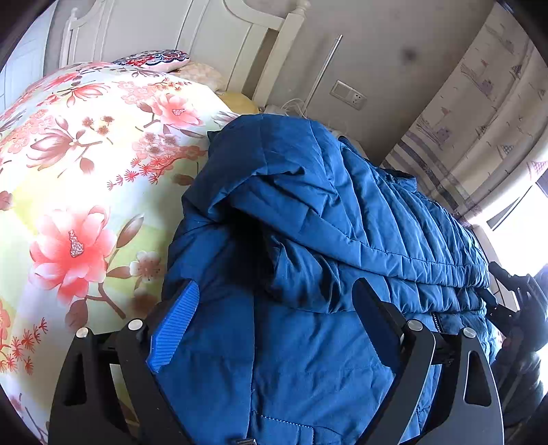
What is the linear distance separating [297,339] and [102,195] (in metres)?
0.181

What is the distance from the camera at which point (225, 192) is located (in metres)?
0.124

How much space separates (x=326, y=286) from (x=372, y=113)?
3.488 ft

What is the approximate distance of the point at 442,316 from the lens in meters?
0.167

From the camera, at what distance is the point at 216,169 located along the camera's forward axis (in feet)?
0.455

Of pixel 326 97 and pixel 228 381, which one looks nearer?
pixel 228 381

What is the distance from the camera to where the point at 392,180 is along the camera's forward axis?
1.043 ft

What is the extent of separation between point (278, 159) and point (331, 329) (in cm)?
11.6

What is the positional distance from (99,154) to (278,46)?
877 millimetres

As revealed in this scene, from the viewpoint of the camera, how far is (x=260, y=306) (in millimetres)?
123

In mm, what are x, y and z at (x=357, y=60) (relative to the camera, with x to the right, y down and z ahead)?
(372, -750, 682)

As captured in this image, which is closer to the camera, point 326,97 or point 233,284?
point 233,284

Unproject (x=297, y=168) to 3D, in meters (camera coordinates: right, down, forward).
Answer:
(0.014, -0.036, 0.126)

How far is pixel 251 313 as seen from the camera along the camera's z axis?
0.120 metres

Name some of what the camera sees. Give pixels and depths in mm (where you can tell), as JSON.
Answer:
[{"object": "blue padded jacket", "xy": [308, 240], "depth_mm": 123}, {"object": "floral cover", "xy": [86, 154]}]

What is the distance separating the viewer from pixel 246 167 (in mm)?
127

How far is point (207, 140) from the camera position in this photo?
23.1 cm

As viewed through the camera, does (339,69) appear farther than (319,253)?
Yes
